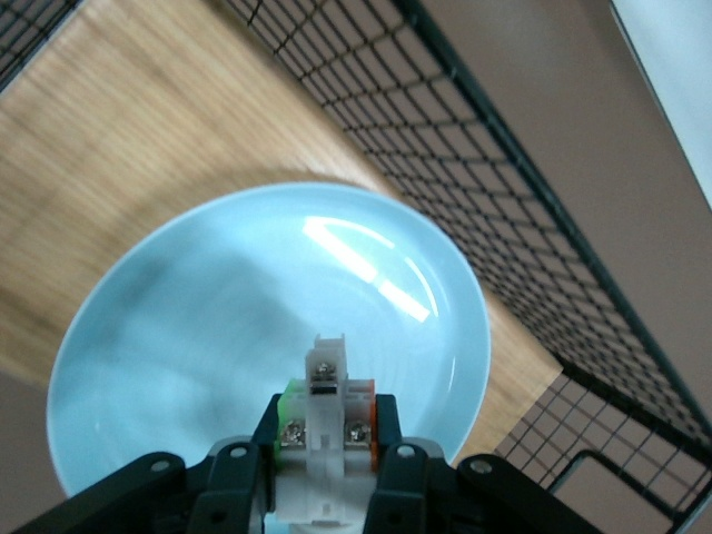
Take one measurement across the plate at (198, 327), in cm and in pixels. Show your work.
True size ~ 17.4 cm
Opposite edges: (59, 350), (485, 310)
Size in pixels = sqrt((485 - 59)**2 + (350 - 310)**2) = 428 px
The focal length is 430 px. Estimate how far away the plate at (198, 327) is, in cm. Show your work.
Depth = focal length * true size / size in pixels = 430 * 17.4 / 428 = 17.5 cm
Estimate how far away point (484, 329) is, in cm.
21.2
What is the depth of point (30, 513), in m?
0.328
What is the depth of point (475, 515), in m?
0.104
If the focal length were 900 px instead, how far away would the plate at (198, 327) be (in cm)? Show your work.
Depth = focal length * true size / size in pixels = 900 * 17.4 / 428 = 36.6 cm
